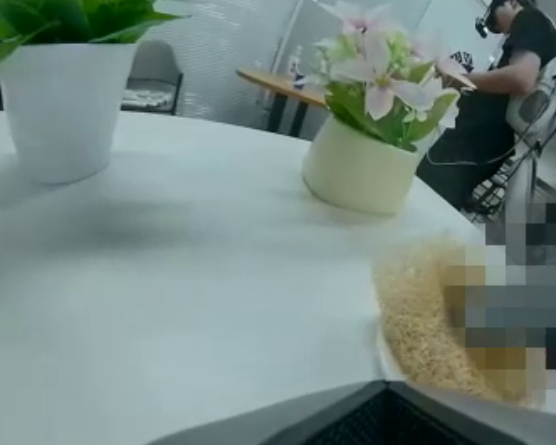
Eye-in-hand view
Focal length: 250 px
The depth of point <351, 91> is 8 inches.
Between point <187, 83> and point <204, 350>, the distance is 83 inches.
Point <204, 350> has a depth from the camera of 4 inches.
The range from the camera to point <464, 31> is 72 inches.
The image puts point <187, 83> at a depth of 72 inches.
Depth-wise, of point <331, 415> and point <424, 71>, the nearer is point <331, 415>.
Seen from the camera, point <165, 415> lies at a depth of 3 inches.
Point <331, 415> and point <351, 91> sit about 8 inches from each other.
